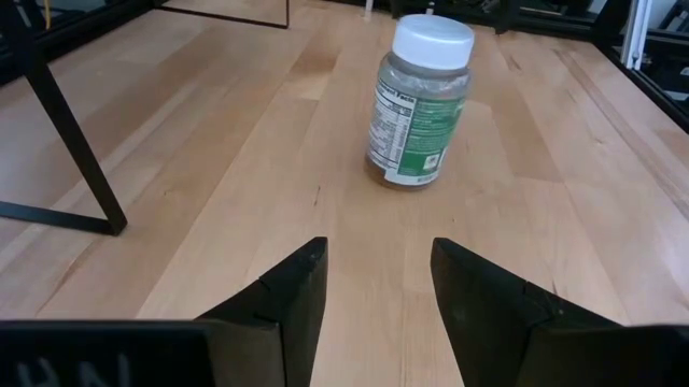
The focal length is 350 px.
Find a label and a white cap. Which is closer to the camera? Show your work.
Label: pixel (415, 122), depth ≈ 23.0 cm
White cap: pixel (434, 39), depth ≈ 20.2 cm
Compare the depths: 20.2 < 23.0
Answer: white cap
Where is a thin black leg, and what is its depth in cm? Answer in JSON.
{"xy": [29, 60], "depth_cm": 14.2}
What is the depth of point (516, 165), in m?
0.319
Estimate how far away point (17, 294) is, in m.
0.180
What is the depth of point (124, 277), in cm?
19.4
